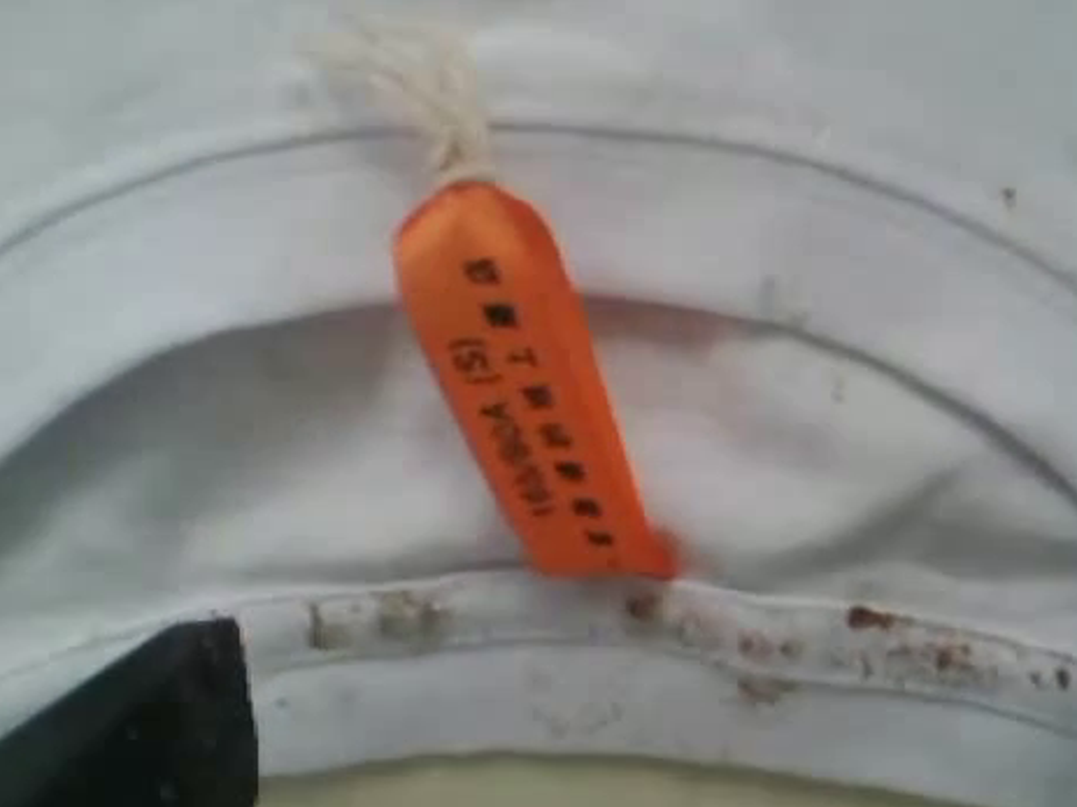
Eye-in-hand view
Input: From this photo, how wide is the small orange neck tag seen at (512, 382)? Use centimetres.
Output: roughly 1.6 cm
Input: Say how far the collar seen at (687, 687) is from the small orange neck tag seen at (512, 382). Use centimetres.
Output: roughly 5.1 cm
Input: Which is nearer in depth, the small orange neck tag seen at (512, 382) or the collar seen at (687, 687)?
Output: the small orange neck tag
